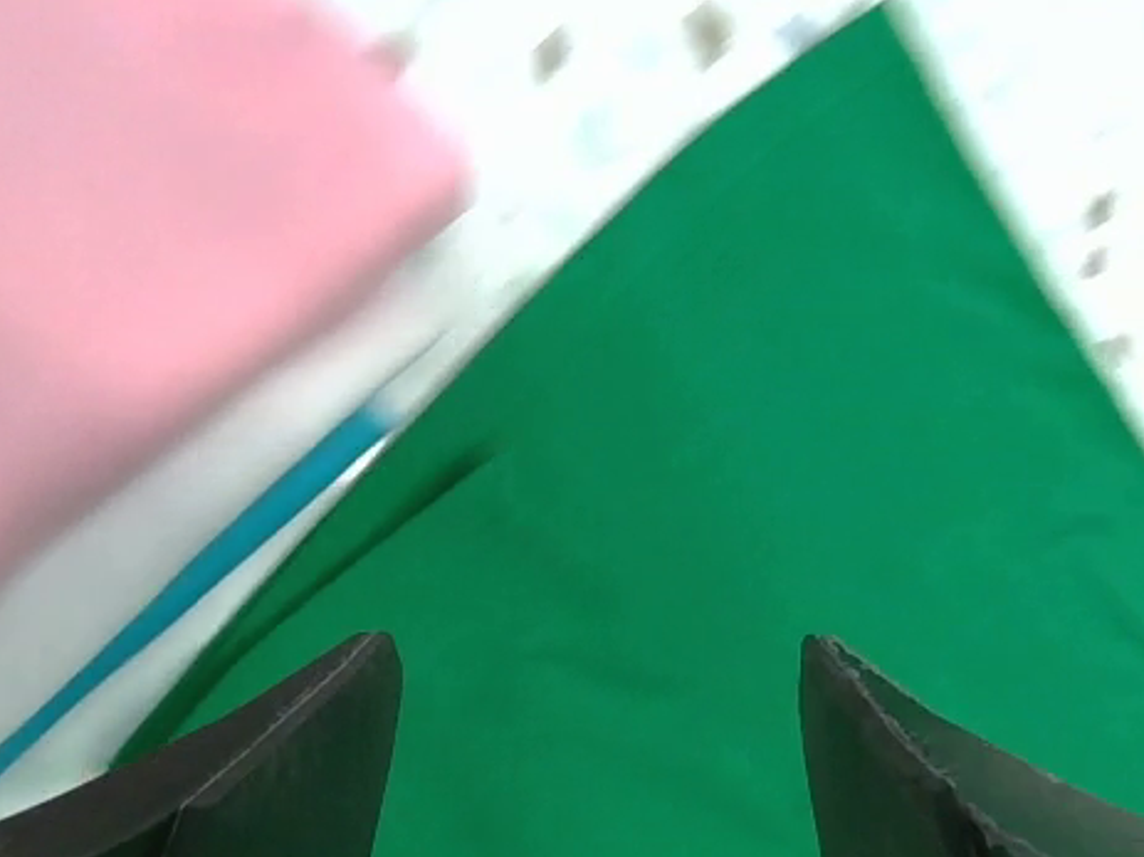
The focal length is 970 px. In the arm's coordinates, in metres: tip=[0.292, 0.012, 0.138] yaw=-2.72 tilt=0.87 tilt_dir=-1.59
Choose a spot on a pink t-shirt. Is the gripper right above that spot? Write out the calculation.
Pink t-shirt: at (129, 166)
Going straight down, the gripper lands at: (399, 552)
Error right in the picture ≈ -0.062 m
Error up in the picture ≈ 0.086 m
Picture right, in the arm's axes = (cos(yaw), sin(yaw)) = (cos(-2.72), sin(-2.72)) = (-0.912, -0.409)
Picture up, in the arm's axes = (-sin(yaw), cos(yaw)) = (0.409, -0.912)
Move = error right * picture right + error up * picture up = -0.062 * (-0.912, -0.409) + 0.086 * (0.409, -0.912) = (0.092, -0.053) m
New position = tip + move = (0.292, 0.012) + (0.092, -0.053) = (0.384, -0.041) m
Distance to move = sqrt(0.092^2 + (-0.053)^2) = 0.106 m
Lined up (within 0.02 m)? 0.106 >= 0.02, so no
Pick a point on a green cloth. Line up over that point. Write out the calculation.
Green cloth: at (799, 406)
Going straight down, the gripper lands at: (399, 552)
Error right in the picture ≈ 0.133 m
Error up in the picture ≈ 0.041 m
Picture right, in the arm's axes = (cos(yaw), sin(yaw)) = (cos(-2.72), sin(-2.72)) = (-0.912, -0.409)
Picture up, in the arm's axes = (-sin(yaw), cos(yaw)) = (0.409, -0.912)
Move = error right * picture right + error up * picture up = 0.133 * (-0.912, -0.409) + 0.041 * (0.409, -0.912) = (-0.105, -0.092) m
New position = tip + move = (0.292, 0.012) + (-0.105, -0.092) = (0.187, -0.080) m
Distance to move = sqrt((-0.105)^2 + (-0.092)^2) = 0.140 m
Lined up before the move (within 0.02 m)? 0.140 >= 0.02, so no
